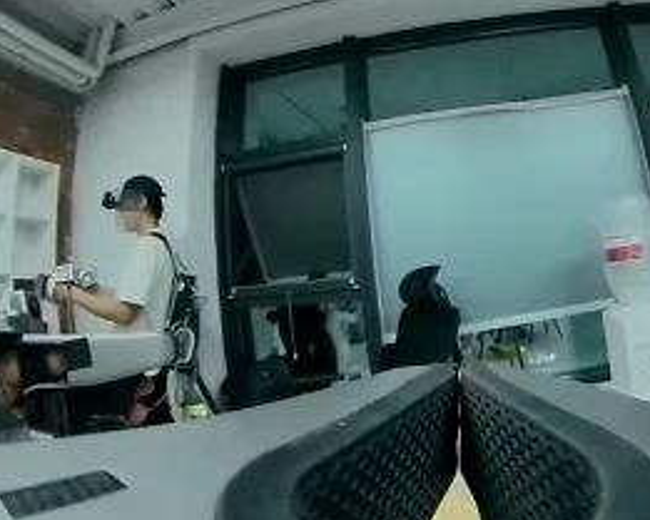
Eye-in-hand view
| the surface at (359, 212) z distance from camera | 6.7 ft |
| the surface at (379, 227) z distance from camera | 6.9 ft |
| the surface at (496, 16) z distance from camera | 5.7 ft |
